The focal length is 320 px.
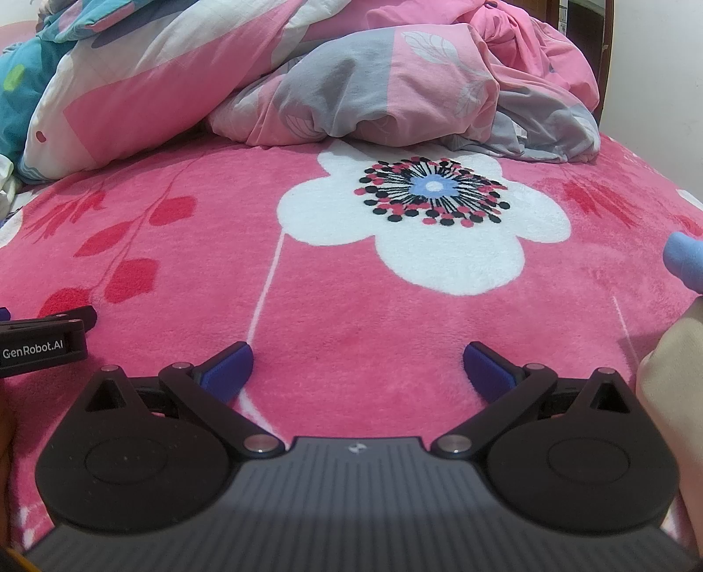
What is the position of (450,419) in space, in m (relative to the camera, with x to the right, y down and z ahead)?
(0.039, 0.054, 0.117)

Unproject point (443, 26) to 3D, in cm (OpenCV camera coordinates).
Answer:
(10.8, -30.0, 29.0)

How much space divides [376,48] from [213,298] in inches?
11.32

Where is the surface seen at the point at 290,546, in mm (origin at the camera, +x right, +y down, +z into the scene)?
(-9, 37, 34)

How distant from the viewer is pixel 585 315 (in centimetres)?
15.0

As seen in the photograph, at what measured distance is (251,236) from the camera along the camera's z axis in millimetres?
213

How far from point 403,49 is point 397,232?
21.1 centimetres

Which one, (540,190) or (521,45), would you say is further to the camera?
(521,45)

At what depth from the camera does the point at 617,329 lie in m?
0.14

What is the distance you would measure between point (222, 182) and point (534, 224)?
0.878 feet

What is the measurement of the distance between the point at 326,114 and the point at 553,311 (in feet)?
0.88

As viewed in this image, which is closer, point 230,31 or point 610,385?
point 610,385

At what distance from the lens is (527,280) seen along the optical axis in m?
0.17

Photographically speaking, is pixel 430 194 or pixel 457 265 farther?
pixel 430 194

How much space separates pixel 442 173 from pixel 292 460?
27.7cm

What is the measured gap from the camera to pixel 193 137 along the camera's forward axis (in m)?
0.39

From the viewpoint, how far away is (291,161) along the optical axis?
0.30 metres

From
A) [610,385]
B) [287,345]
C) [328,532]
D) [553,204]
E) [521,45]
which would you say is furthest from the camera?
[521,45]

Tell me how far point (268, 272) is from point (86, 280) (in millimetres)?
146

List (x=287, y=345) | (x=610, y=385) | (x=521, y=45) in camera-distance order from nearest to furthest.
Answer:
(x=610, y=385), (x=287, y=345), (x=521, y=45)

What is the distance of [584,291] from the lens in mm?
163

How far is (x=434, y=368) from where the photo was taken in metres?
0.14

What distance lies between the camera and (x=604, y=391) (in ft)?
0.23
